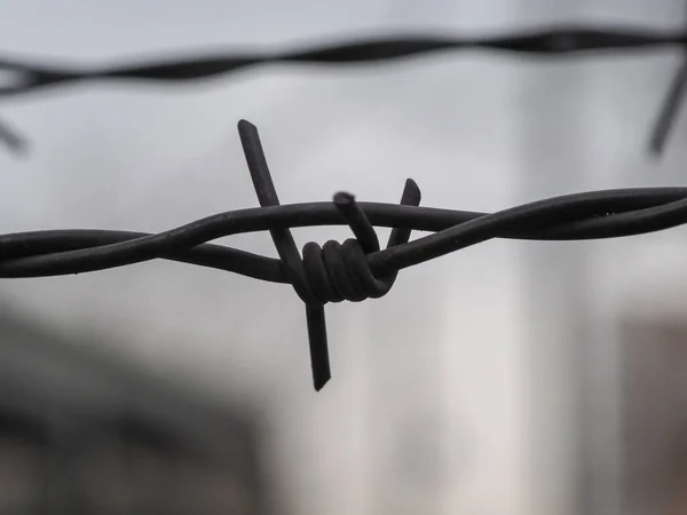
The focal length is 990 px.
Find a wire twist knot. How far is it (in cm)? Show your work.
Location: (330, 258)
Edge pixels: (245, 120), (330, 377)
Size in the image = √((330 − 245)² + (377 − 120)²) = 271 px
True size ≈ 3.3 cm
Depth = focal length × true size / size in the image = 990 × 3.3 / 271 = 12.1 cm
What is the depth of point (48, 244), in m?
0.13
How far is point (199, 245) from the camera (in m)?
0.13
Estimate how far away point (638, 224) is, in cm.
11.8
